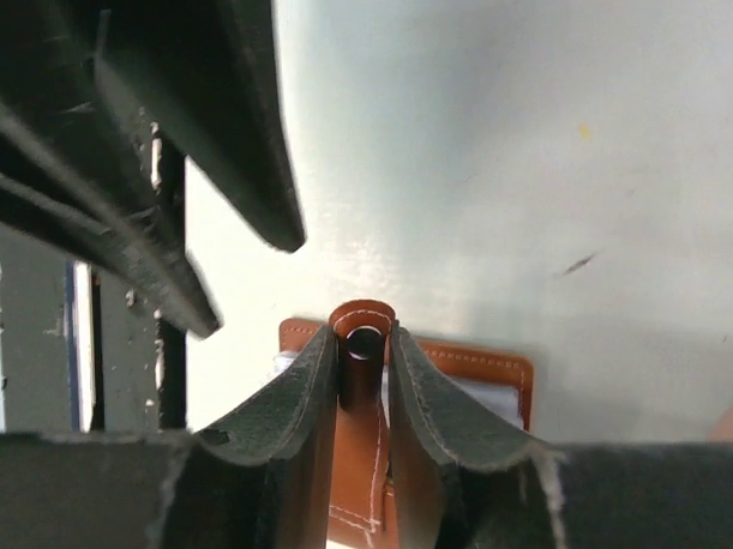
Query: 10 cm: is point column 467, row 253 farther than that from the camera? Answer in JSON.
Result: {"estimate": true}
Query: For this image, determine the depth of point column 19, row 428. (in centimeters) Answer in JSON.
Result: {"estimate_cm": 29.6}
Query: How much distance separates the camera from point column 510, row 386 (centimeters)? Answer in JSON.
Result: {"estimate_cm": 18.0}
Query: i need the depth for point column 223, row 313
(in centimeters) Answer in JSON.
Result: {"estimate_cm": 23.4}
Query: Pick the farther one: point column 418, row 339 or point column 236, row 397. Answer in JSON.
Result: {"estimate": "point column 236, row 397"}
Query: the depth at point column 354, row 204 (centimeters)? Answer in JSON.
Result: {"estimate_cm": 20.2}
